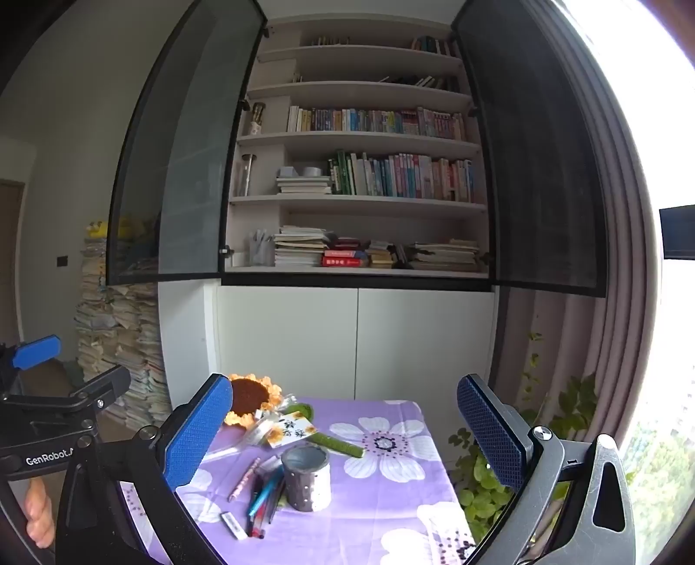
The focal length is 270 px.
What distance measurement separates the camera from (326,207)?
1038 millimetres

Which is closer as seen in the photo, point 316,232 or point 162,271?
point 162,271

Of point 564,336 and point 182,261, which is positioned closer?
point 564,336

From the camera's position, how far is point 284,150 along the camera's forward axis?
3.138 feet

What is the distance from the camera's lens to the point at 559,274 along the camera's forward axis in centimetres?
55.8

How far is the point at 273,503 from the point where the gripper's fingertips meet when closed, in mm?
364

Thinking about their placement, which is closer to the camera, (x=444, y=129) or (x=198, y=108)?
(x=198, y=108)

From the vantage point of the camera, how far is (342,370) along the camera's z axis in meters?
0.929

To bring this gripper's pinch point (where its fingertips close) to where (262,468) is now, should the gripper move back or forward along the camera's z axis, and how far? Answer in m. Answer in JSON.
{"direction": "forward", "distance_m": 0.268}

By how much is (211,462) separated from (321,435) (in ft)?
0.777

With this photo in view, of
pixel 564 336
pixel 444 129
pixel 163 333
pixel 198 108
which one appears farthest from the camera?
pixel 444 129

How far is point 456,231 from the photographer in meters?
1.182

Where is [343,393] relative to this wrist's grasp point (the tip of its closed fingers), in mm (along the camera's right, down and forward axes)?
(-7, 317, 809)

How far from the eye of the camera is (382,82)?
851 mm

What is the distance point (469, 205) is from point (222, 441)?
107.5 cm

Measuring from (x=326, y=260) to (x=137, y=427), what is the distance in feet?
4.477

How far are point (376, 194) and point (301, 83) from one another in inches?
23.74

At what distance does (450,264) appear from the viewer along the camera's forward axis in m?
1.008

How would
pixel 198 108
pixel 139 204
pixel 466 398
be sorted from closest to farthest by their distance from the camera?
1. pixel 466 398
2. pixel 139 204
3. pixel 198 108

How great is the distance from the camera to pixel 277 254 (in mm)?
955

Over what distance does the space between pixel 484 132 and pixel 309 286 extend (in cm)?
95.1

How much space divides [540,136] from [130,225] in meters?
1.150

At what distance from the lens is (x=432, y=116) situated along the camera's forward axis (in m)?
0.975

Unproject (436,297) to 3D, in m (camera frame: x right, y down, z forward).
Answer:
(0.320, 0.003, 0.900)

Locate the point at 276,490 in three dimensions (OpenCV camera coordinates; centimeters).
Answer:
(-11.3, 31.9, 34.9)

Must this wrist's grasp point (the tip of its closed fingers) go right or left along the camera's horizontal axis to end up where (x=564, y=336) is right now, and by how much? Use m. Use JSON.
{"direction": "right", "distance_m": 0.613}

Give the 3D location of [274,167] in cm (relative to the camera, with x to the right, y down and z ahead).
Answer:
(-27.9, -51.5, 94.9)
